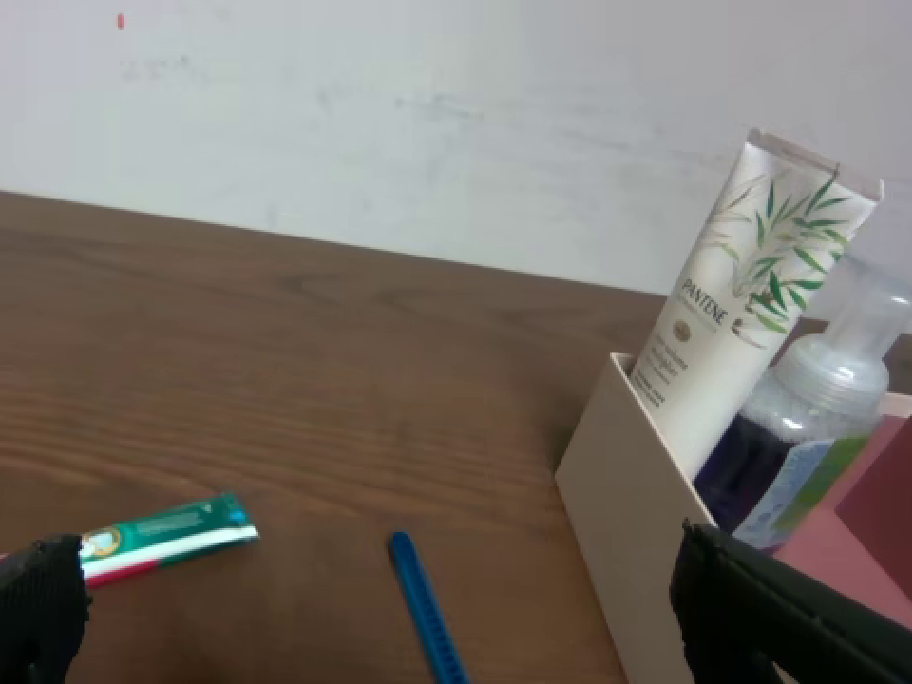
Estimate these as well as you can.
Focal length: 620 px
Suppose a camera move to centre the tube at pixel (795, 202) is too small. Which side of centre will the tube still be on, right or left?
right
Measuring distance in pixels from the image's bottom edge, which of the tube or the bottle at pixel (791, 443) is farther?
the tube
